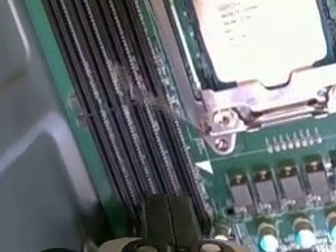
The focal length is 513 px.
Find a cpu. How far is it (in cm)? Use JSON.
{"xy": [260, 22], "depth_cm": 18.8}
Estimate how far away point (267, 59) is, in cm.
19.1
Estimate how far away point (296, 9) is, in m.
0.18
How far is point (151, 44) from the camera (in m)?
0.21
